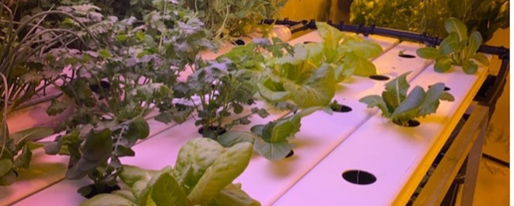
(1) how long the black circular planting hole near <96, 190> in real life
A: 3.5 centimetres
B: 5.0 centimetres
C: 1.7 centimetres
D: 2.4 centimetres
Solution: B
(2) What's the camera depth reading for the black circular planting hole near <96, 190>?
A: 48.1 centimetres
B: 95.3 centimetres
Solution: B
